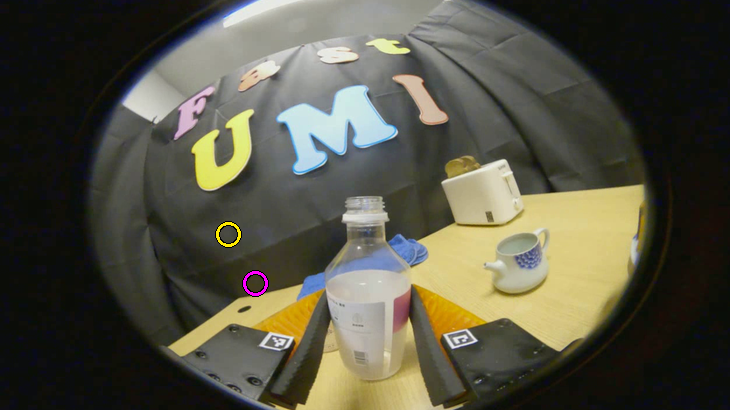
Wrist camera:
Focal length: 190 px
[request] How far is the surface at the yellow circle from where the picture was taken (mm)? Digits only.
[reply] 560
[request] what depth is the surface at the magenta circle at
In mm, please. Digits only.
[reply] 576
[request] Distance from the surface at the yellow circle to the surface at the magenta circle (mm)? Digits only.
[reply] 237
